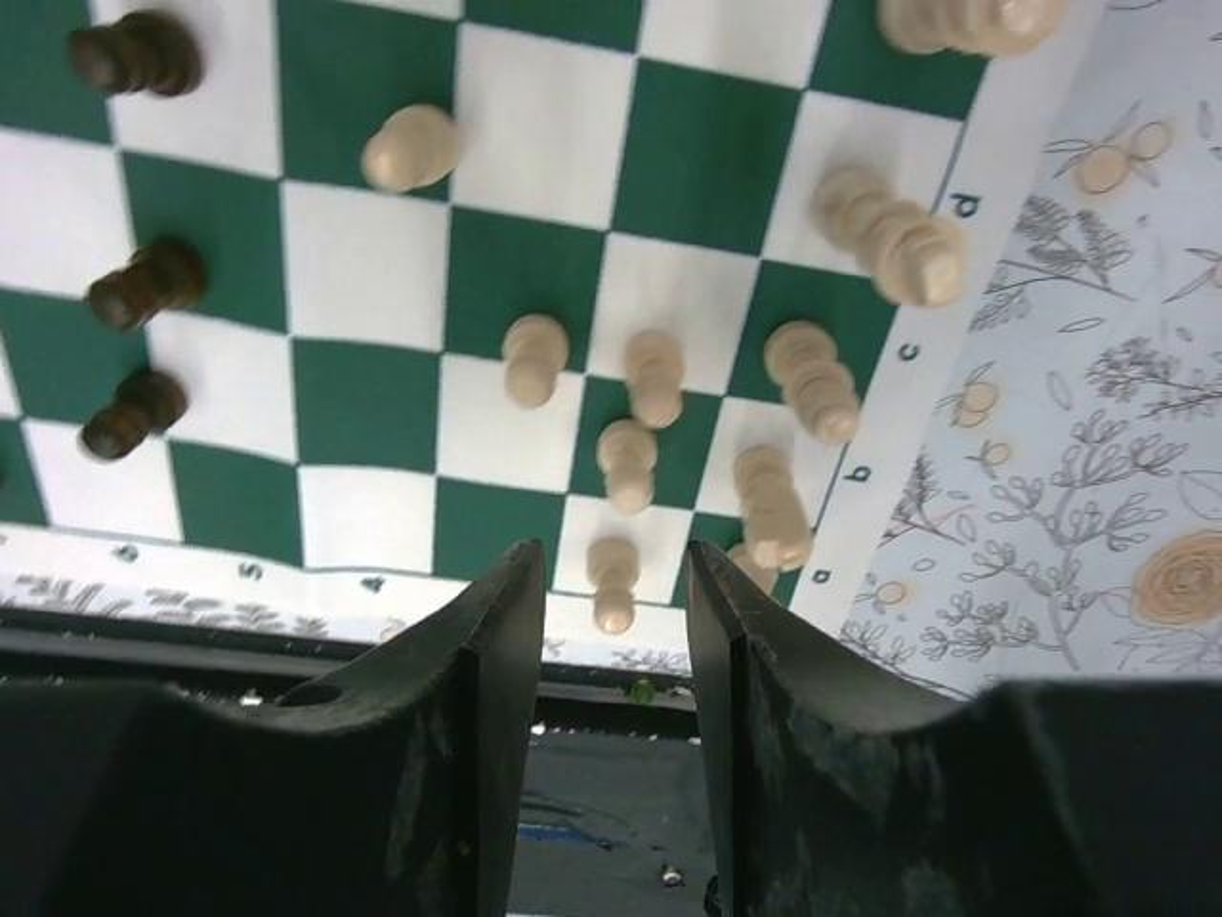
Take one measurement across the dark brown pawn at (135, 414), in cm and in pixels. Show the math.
Real size ≈ 2.7 cm
Endpoints: (94, 456), (171, 379)
Size in pixels = sqrt((171 - 94)^2 + (456 - 379)^2) = 109 px
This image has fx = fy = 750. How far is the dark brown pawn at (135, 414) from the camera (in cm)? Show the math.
Depth = focal length * real size / size in pixels = 750 * 2.7 / 109 = 18.6 cm
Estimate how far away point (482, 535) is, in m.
0.220
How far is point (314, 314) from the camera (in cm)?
18.3
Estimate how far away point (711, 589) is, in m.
0.119
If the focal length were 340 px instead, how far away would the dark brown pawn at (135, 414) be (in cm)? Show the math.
Depth = focal length * real size / size in pixels = 340 * 2.7 / 109 = 8.4 cm
